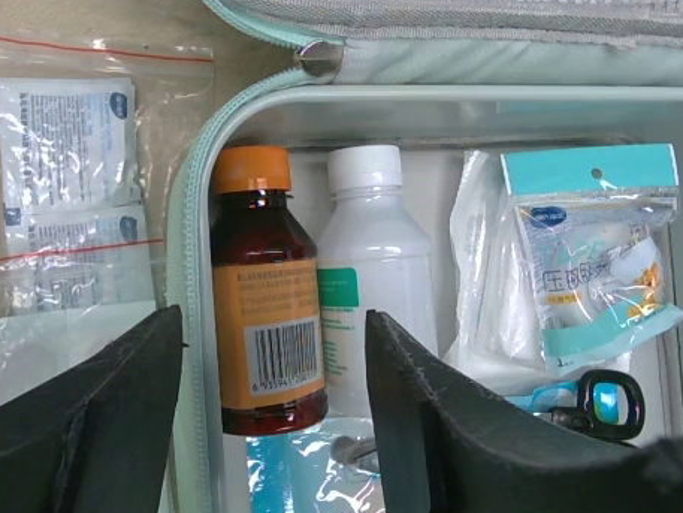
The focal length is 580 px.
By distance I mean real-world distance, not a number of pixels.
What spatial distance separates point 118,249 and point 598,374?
0.719 ft

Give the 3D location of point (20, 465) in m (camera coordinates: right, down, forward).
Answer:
(-0.034, 0.022, 0.061)

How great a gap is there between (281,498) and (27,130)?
0.569 ft

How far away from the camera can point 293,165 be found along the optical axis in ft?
0.798

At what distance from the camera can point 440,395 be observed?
91 mm

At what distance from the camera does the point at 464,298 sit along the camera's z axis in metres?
0.261

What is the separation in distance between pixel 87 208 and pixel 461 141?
0.156m

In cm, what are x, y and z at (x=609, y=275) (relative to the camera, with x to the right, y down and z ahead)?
(11.4, 0.8, 25.6)

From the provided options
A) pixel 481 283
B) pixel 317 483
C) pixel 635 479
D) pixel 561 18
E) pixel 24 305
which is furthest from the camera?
pixel 481 283

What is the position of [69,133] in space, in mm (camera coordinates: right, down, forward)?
(-103, -46, 212)

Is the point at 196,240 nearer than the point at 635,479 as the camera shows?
No

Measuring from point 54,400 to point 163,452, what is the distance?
43 mm

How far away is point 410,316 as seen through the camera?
0.217 metres

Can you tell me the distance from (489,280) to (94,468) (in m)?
0.204

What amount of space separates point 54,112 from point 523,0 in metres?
0.171

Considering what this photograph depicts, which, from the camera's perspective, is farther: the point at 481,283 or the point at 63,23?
the point at 481,283

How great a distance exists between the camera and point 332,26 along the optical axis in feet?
0.531

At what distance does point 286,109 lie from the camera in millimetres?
174

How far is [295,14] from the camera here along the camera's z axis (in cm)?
15.6

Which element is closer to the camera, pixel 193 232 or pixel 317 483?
pixel 193 232

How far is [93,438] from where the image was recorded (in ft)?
0.269

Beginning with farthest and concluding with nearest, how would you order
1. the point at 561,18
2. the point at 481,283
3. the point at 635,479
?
the point at 481,283
the point at 561,18
the point at 635,479

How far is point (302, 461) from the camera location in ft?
0.785
